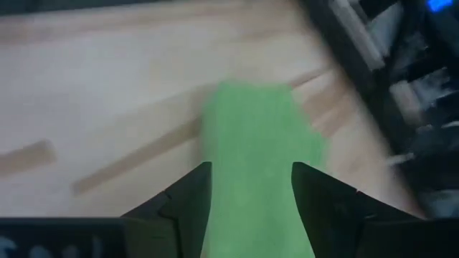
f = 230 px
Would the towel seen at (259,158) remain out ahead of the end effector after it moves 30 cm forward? No.
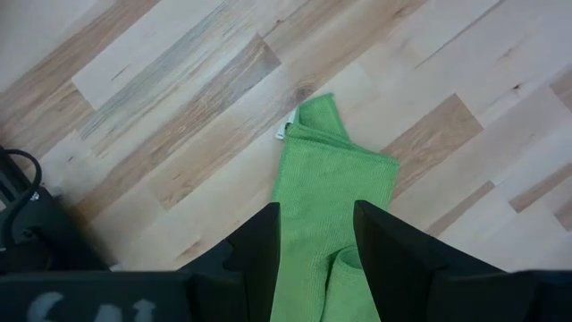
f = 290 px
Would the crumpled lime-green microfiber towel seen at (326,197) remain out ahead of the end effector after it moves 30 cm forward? No.
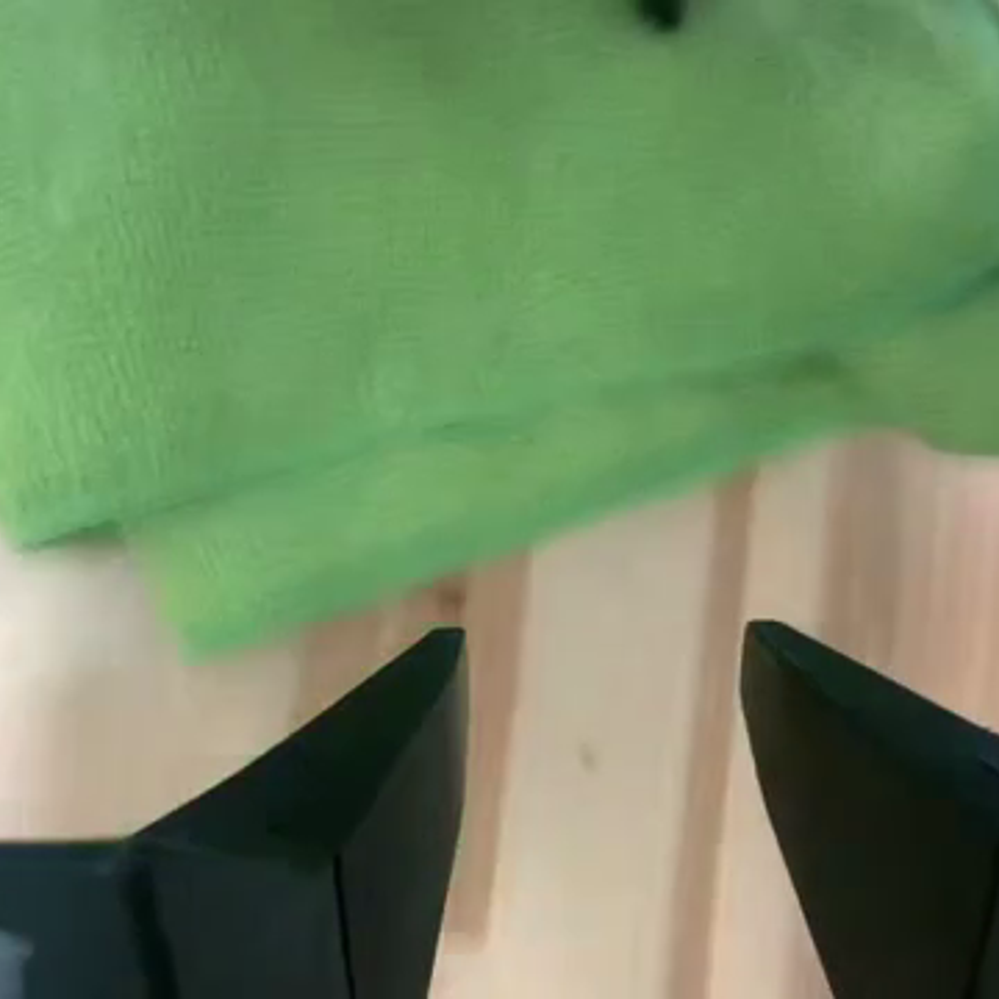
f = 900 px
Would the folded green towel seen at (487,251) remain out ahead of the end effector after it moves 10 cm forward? No.
